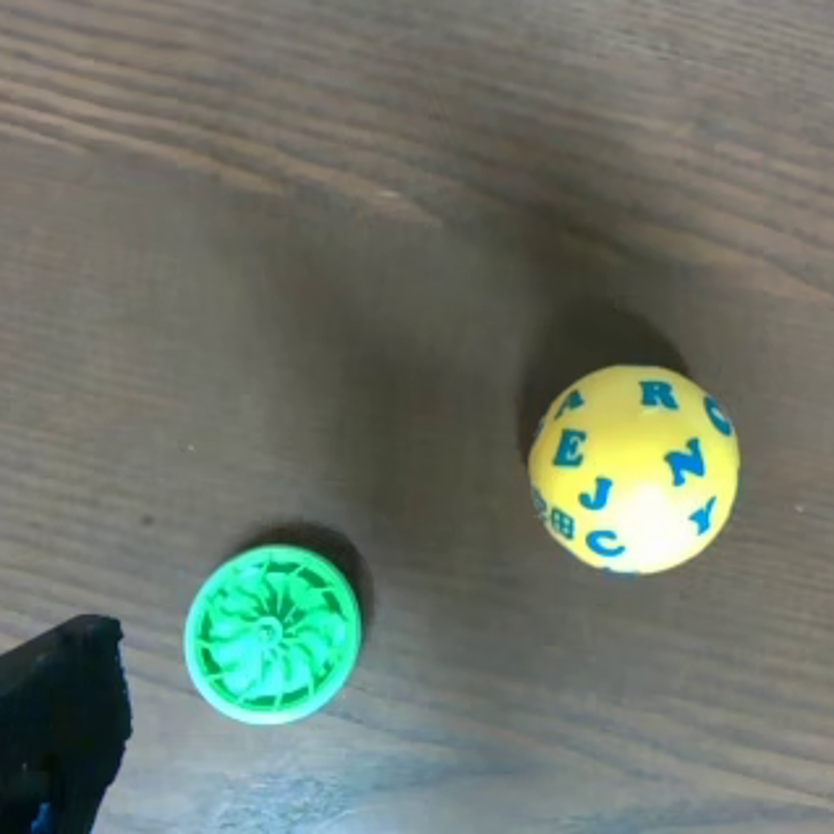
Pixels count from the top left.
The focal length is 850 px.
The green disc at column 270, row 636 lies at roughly 25.5 cm from the camera.
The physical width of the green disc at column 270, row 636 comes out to 5.2 cm.
